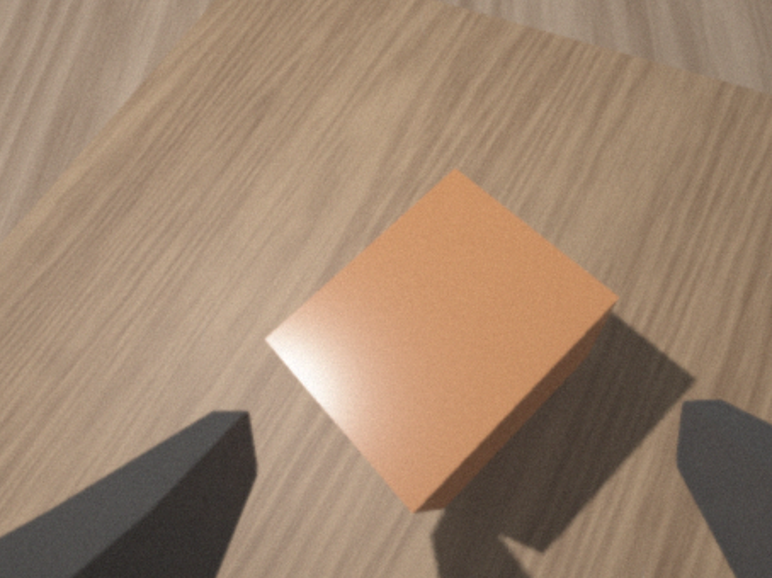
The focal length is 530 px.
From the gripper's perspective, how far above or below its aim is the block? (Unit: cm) 1.1 up
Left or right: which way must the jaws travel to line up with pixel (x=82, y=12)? left
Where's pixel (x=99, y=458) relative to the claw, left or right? left
